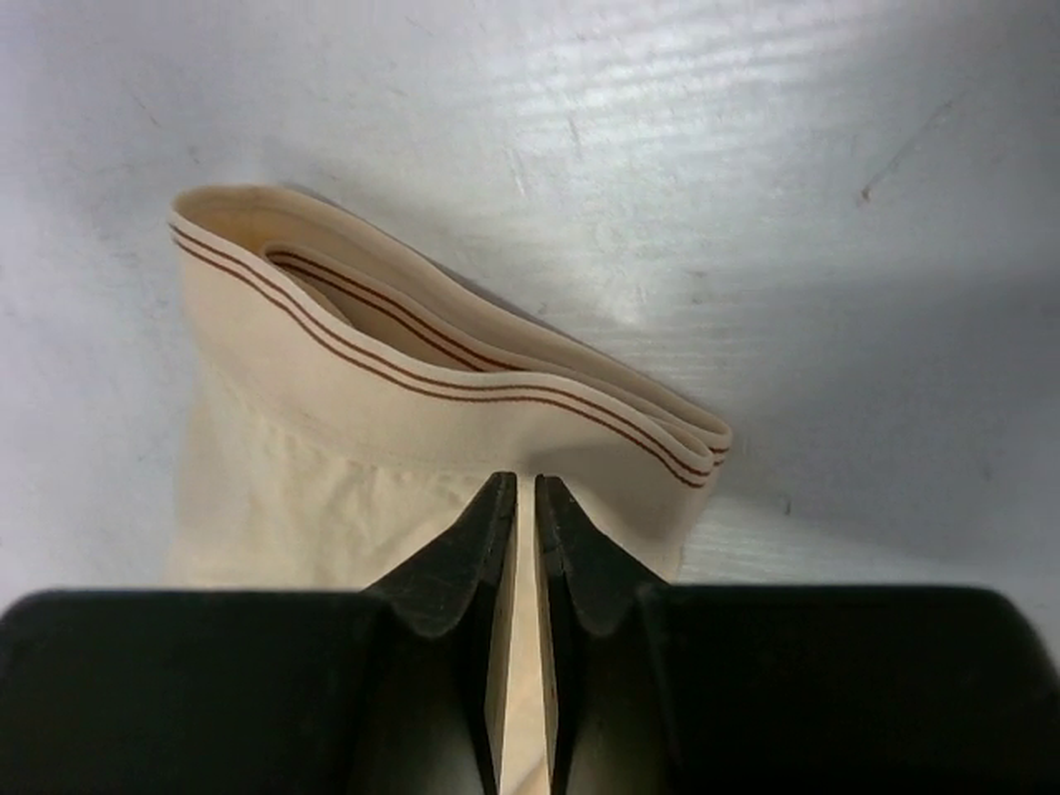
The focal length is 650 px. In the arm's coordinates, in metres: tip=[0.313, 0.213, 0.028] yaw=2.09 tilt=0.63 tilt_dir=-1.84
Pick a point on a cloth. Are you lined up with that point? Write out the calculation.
Cloth: at (366, 390)
Spot straight below the gripper: (521, 469)
Offset right in the picture ≈ -0.034 m
Offset up in the picture ≈ 0.017 m
Picture right, in the arm's axes = (cos(yaw), sin(yaw)) = (cos(2.09), sin(2.09)) = (-0.496, 0.868)
Picture up, in the arm's axes = (-sin(yaw), cos(yaw)) = (-0.868, -0.496)
Move = offset right × picture right + offset up × picture up = -0.034 × (-0.496, 0.868) + 0.017 × (-0.868, -0.496) = (0.002, -0.038) m
New position = tip + move = (0.313, 0.213) + (0.002, -0.038) = (0.315, 0.175) m
Distance to move = √(0.002² + (-0.038)²) = 0.038 m
Lined up (within 0.02 m)? 0.038 ≥ 0.02, so no
